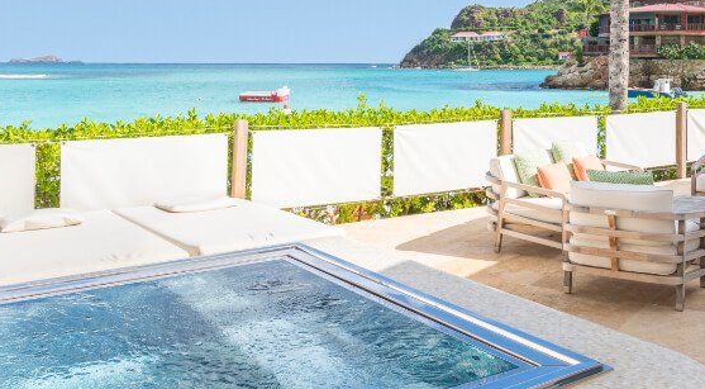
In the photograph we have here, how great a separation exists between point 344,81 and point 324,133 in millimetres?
65886

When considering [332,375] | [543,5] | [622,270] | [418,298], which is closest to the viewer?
[332,375]

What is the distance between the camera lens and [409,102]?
5069 cm

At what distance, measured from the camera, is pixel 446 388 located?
2.58 metres

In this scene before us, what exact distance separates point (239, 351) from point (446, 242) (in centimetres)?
389

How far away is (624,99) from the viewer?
10096 millimetres

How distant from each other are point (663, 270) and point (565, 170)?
6.42ft

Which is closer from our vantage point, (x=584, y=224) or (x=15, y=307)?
(x=15, y=307)

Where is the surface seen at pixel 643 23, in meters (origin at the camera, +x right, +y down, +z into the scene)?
(21.66, -12.68, 56.62)

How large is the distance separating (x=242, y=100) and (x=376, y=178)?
49587 millimetres

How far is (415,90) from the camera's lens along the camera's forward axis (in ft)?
194

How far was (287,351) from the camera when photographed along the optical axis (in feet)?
10.6

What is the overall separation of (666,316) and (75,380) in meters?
3.31

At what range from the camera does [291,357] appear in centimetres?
316

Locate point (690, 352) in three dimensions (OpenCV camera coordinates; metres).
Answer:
(1.77, 0.83, 4.09)

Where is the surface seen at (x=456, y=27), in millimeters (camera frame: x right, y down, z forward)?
(10276, -16542, 77532)

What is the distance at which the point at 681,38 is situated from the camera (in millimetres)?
53116

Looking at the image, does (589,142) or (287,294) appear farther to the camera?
(589,142)

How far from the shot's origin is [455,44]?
7452 centimetres

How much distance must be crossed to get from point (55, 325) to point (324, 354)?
1.24 m

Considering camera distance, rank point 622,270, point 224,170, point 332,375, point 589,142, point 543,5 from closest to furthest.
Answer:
point 332,375, point 622,270, point 224,170, point 589,142, point 543,5

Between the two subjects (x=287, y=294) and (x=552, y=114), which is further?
(x=552, y=114)

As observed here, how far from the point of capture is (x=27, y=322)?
12.0 ft
